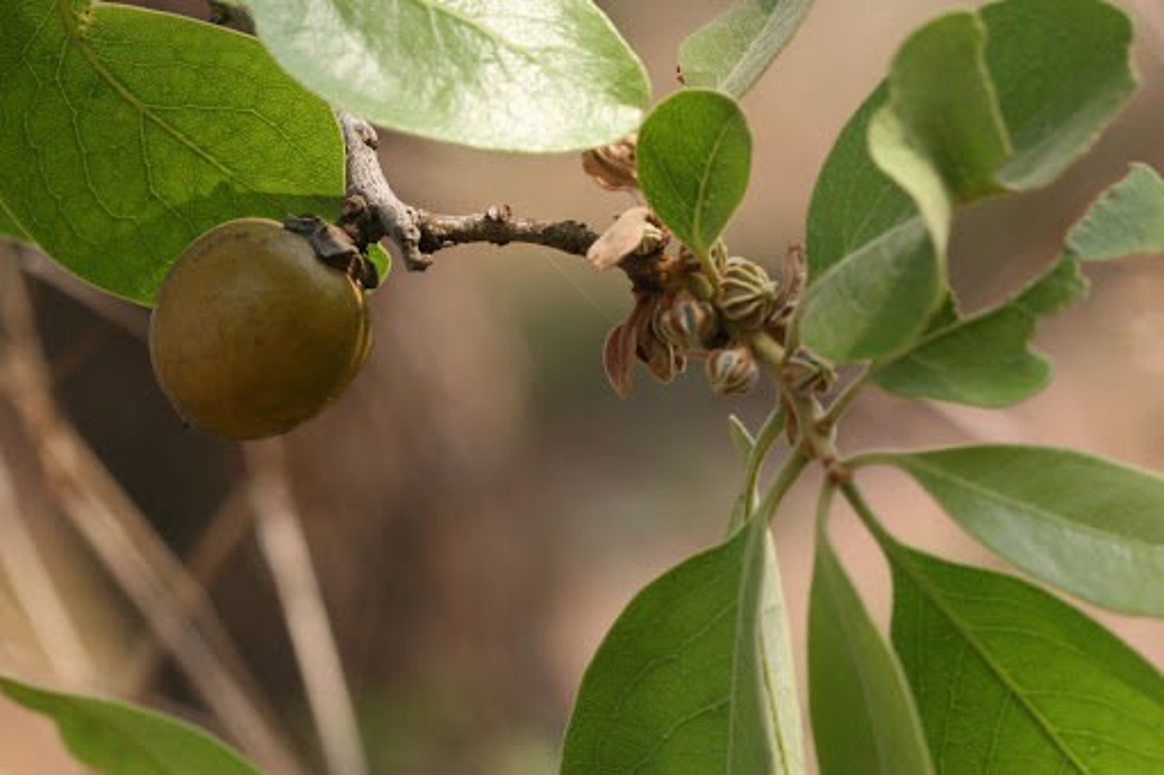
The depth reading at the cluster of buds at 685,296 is 27.5 cm.
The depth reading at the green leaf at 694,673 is 27.3 cm.
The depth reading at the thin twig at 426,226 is 27.7 cm.
